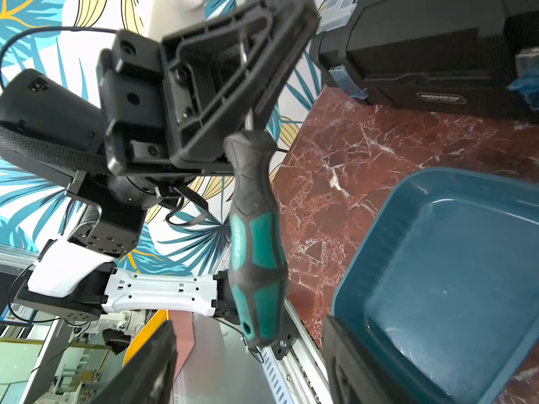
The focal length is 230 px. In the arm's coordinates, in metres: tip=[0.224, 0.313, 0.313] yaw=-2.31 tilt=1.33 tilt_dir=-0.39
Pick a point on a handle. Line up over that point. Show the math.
Handle: at (255, 245)
Spot straight below the gripper: (275, 333)
Gap right in the image ≈ 0.013 m (measured in the arm's xy plane; from this camera angle, the point appears left of the landing spot)
Gap up in the image ≈ 0.028 m
Image right, in the arm's axes = (cos(yaw), sin(yaw)) = (cos(-2.31), sin(-2.31)) = (-0.674, -0.739)
Image up, in the arm's axes = (-sin(yaw), cos(yaw)) = (0.739, -0.674)
Move = gap right × image right + gap up × image up = 0.013 × (-0.674, -0.739) + 0.028 × (0.739, -0.674) = (0.012, -0.028) m
New position = tip + move = (0.224, 0.313) + (0.012, -0.028) = (0.236, 0.285) m
Distance to move = √(0.012² + (-0.028)²) = 0.030 m
Already lined up (within 0.02 m)? 0.030 ≥ 0.02, so no
